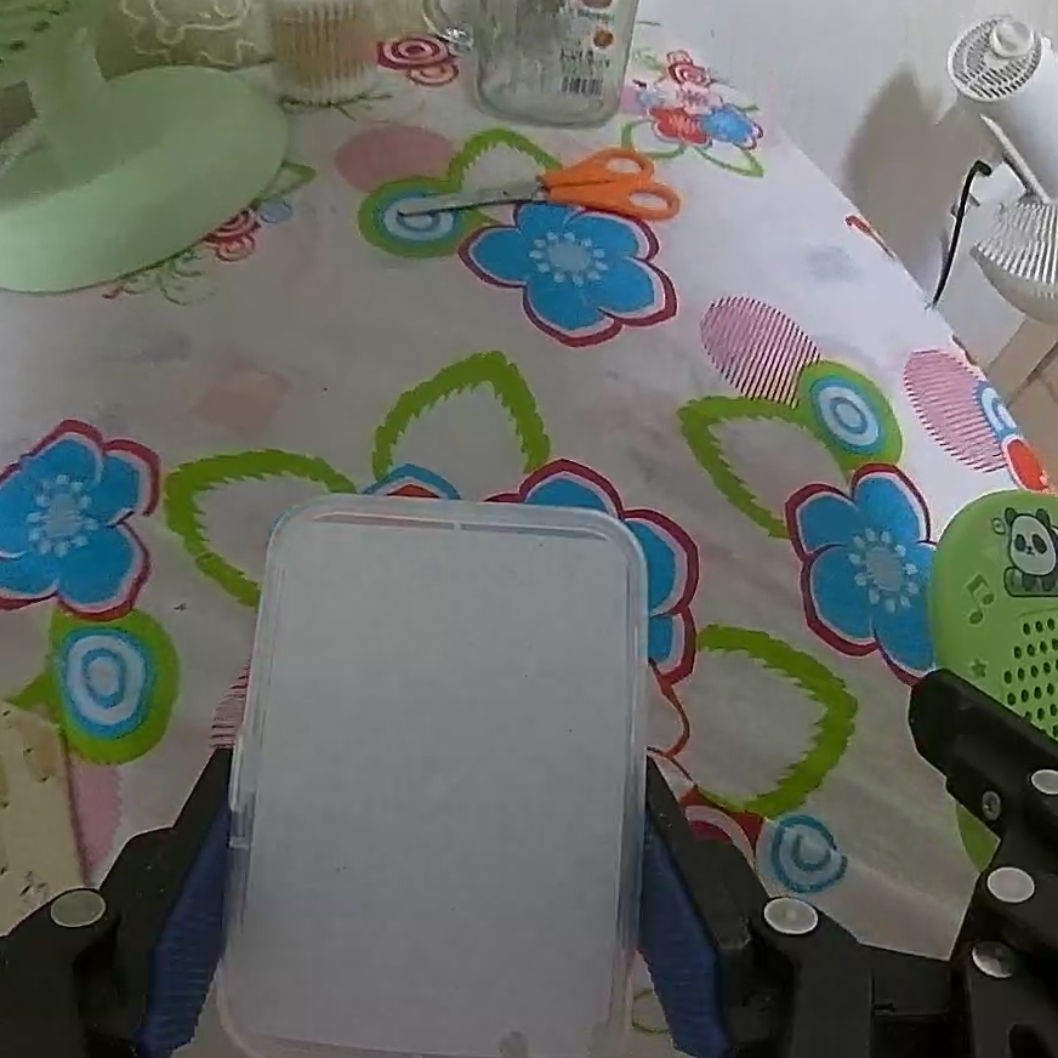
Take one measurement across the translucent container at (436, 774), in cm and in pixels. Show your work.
Physical size ≈ 5.6 cm
Edges: (233, 777), (641, 806)
Apparent size = sqrt((641 - 233)^2 + (806 - 777)^2) = 409 px
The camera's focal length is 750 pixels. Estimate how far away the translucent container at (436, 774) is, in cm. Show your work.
Depth = focal length * physical size / apparent size = 750 * 5.6 / 409 = 10.3 cm
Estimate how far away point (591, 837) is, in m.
0.094
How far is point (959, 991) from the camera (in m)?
0.058
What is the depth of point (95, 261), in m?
0.282
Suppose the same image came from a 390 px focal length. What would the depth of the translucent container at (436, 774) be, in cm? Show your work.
Depth = focal length * physical size / apparent size = 390 * 5.6 / 409 = 5.3 cm
